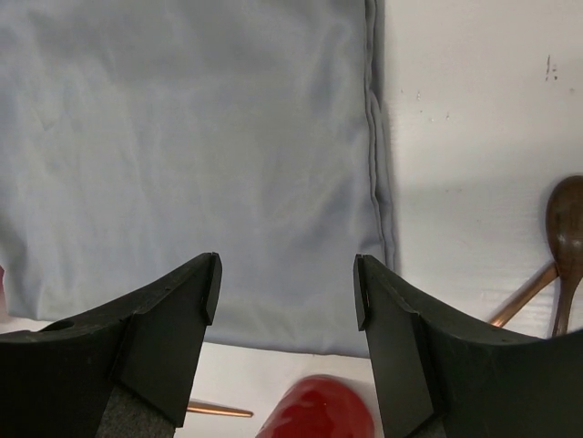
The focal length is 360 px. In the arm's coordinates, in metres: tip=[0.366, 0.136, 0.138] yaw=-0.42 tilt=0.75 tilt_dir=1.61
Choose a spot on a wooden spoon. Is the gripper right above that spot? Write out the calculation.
Wooden spoon: at (566, 203)
Spot straight below the gripper: (356, 210)
Offset right in the image ≈ 0.123 m
Offset up in the image ≈ 0.014 m
Image right, in the arm's axes = (cos(yaw), sin(yaw)) = (cos(-0.42), sin(-0.42)) = (0.913, -0.408)
Image up, in the arm's axes = (-sin(yaw), cos(yaw)) = (0.408, 0.913)
Move = offset right × image right + offset up × image up = 0.123 × (0.913, -0.408) + 0.014 × (0.408, 0.913) = (0.118, -0.037) m
New position = tip + move = (0.366, 0.136) + (0.118, -0.037) = (0.484, 0.099) m
Distance to move = √(0.118² + (-0.037)²) = 0.124 m
Lined up (within 0.02 m)? 0.124 ≥ 0.02, so no
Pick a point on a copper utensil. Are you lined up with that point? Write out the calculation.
Copper utensil: at (213, 408)
Spot straight below the gripper: (356, 210)
Offset right in the image ≈ -0.141 m
Offset up in the image ≈ -0.214 m
Image right, in the arm's axes = (cos(yaw), sin(yaw)) = (cos(-0.42), sin(-0.42)) = (0.913, -0.408)
Image up, in the arm's axes = (-sin(yaw), cos(yaw)) = (0.408, 0.913)
Move = offset right × image right + offset up × image up = -0.141 × (0.913, -0.408) + (-0.214) × (0.408, 0.913) = (-0.216, -0.138) m
New position = tip + move = (0.366, 0.136) + (-0.216, -0.138) = (0.150, -0.002) m
Distance to move = √((-0.216)² + (-0.138)²) = 0.256 m
Lined up (within 0.02 m)? 0.256 ≥ 0.02, so no
